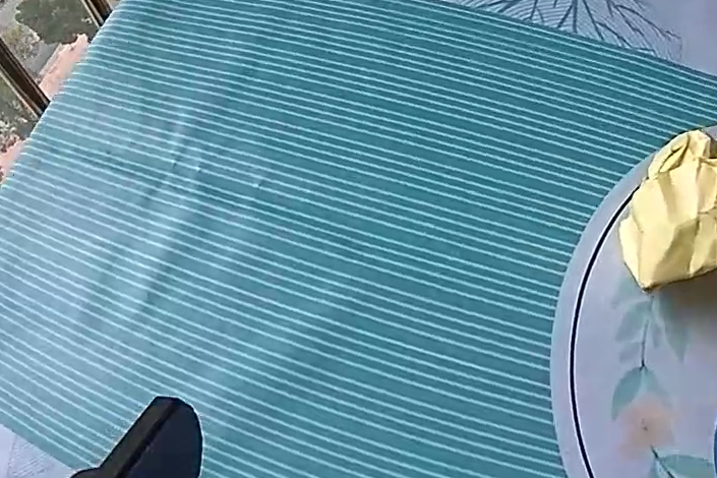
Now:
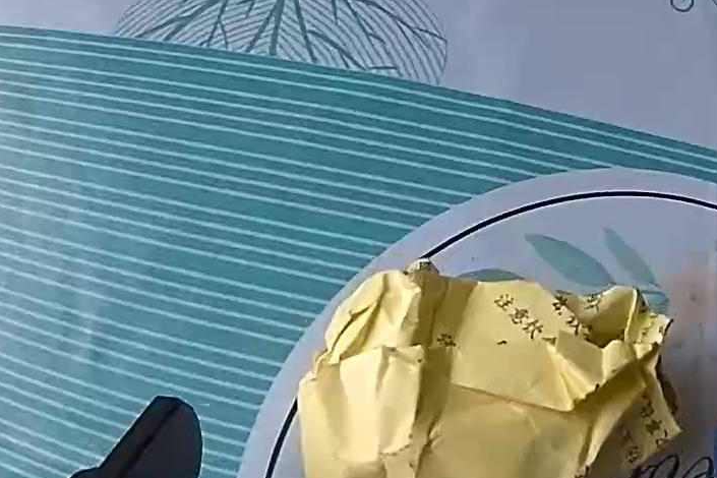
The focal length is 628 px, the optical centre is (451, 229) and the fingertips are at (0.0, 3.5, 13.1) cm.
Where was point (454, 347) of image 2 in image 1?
out of view
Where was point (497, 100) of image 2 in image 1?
[712, 76]
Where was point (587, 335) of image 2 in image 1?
out of view
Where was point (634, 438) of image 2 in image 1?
out of view
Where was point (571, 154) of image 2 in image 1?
out of view
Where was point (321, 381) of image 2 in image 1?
[658, 180]
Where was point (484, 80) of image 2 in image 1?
[703, 65]
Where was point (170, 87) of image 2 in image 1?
[506, 41]
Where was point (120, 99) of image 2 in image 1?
[468, 42]
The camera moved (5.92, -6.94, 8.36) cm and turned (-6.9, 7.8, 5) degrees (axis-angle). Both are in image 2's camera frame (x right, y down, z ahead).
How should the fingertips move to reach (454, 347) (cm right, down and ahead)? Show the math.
In image 1: out of view, so can't triangulate
Depth by eye ≈ 10.9 cm
Right of the camera = (x - centre x) × depth / focal length = (454 - 451) × 10.9 / 628 = 0.1 cm
Down from the camera = (y - centre y) × depth / focal length = (347 - 229) × 10.9 / 628 = 2.0 cm
From the fingertips = (right, down, depth) - fingertips = (0.1, 2.0, 10.9) - (0.0, 3.5, 13.1) = (0.1, -1.5, -2.2) cm
Between the fingers? no
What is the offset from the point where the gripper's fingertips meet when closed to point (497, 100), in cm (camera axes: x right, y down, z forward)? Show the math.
In image 1: (712, 76)
Lens distortion: too large to triangulate
Depth by eye ≈ 16.8 cm
Right of the camera = (x - centre x) × depth / focal length = (497 - 451) × 16.8 / 628 = 1.2 cm
Down from the camera = (y - centre y) × depth / focal length = (100 - 229) × 16.8 / 628 = -3.5 cm
From the fingertips = (right, down, depth) - fingertips = (1.2, -3.5, 16.8) - (0.0, 3.5, 13.1) = (1.2, -7.0, 3.7) cm
Between the fingers? no
